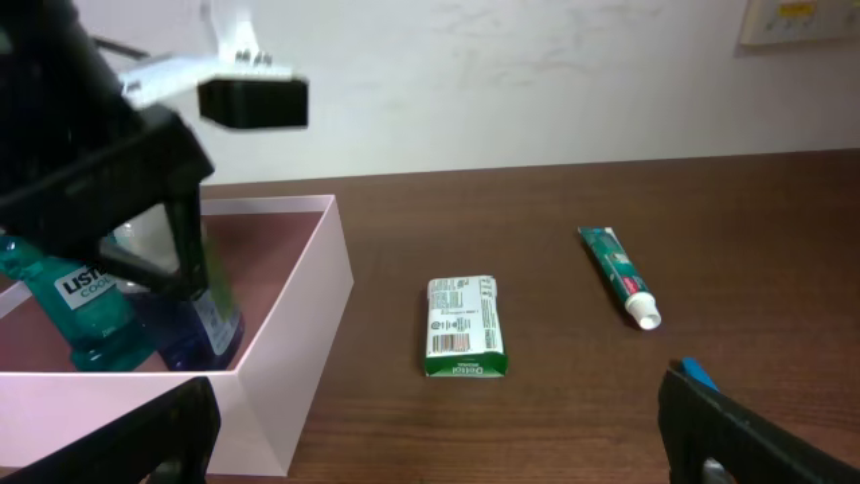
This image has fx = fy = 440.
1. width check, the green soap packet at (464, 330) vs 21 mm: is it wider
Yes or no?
Yes
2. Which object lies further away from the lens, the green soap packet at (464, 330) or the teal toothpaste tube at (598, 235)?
It would be the teal toothpaste tube.
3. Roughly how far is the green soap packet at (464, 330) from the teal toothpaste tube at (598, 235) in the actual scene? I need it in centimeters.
The distance is about 19.2 cm.
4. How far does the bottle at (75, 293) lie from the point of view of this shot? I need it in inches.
About 11.8 in from the camera.
